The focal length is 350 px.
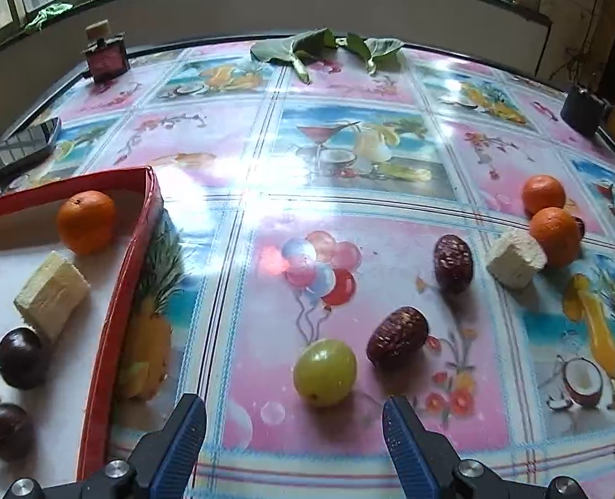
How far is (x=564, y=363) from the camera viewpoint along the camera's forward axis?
140 millimetres

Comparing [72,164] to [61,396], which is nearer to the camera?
[61,396]

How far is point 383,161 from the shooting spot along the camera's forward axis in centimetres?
23.6

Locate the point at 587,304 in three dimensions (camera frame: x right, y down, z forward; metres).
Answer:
(0.176, 0.025, 0.165)

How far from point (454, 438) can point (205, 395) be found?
0.105 meters

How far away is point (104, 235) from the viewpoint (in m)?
0.166

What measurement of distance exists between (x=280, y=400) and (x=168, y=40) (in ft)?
1.944

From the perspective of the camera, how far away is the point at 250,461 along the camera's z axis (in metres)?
0.112

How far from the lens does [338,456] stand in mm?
114

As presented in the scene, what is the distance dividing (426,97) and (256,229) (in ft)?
0.821

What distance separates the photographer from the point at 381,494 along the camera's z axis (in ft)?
0.342

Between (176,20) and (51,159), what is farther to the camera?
(176,20)

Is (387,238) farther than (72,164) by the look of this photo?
No

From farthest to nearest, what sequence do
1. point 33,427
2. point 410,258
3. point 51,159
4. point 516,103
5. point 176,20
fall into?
point 176,20 > point 516,103 > point 51,159 > point 410,258 > point 33,427

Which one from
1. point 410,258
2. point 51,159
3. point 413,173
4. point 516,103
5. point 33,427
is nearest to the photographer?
point 33,427

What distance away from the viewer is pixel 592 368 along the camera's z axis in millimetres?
137

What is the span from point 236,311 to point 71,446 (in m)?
0.099

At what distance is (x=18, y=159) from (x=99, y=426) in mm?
299

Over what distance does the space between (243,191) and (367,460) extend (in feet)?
0.536

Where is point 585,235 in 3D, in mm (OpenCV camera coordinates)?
(212, -22, 206)

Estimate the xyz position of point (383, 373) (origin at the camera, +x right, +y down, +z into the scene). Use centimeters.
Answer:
(3.2, 5.1, 13.7)

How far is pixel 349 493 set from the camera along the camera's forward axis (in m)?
0.105

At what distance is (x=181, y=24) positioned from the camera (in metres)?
0.942
